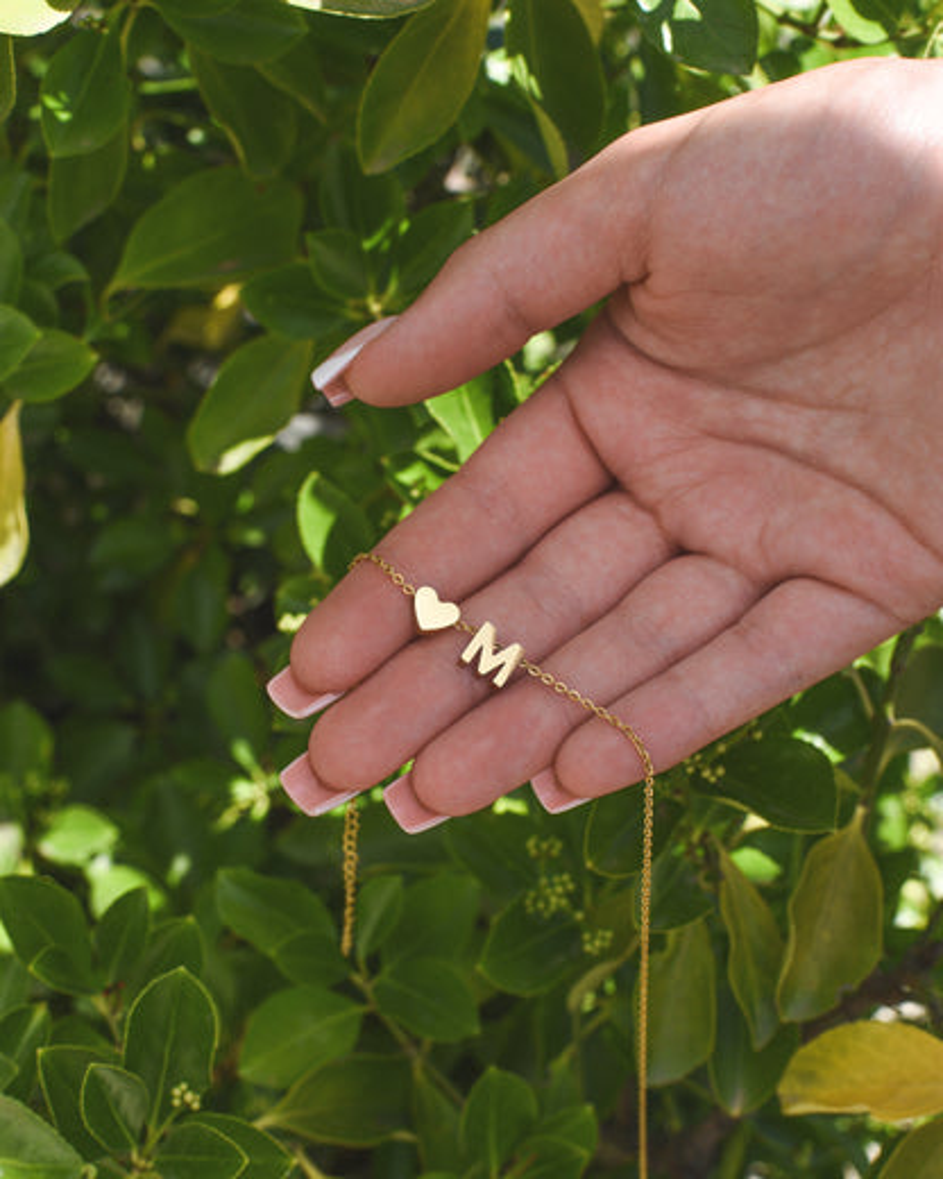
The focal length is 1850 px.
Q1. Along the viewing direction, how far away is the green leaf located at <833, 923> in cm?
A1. 35.9 cm

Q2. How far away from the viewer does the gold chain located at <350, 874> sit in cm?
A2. 36.5 cm

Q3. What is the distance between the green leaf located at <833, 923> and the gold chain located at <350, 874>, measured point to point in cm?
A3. 9.4 cm

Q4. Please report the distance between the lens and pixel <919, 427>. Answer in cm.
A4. 34.8 cm

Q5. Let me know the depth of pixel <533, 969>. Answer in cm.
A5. 37.5 cm

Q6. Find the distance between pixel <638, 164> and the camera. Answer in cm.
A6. 33.5 cm

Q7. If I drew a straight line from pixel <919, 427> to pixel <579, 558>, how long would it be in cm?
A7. 6.8 cm

